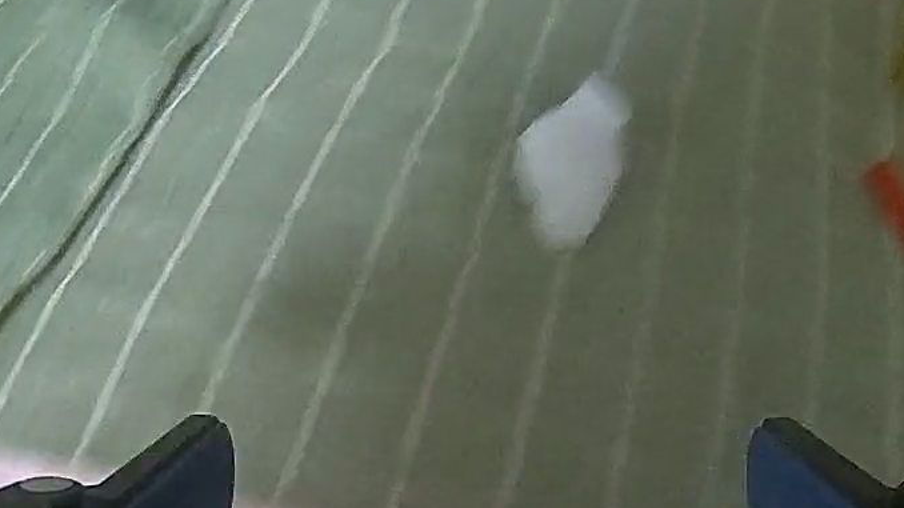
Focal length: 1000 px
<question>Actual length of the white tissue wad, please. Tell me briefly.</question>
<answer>The longest visible dimension of the white tissue wad is 5.9 centimeters.</answer>
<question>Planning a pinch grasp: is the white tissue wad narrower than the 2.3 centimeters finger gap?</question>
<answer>no</answer>
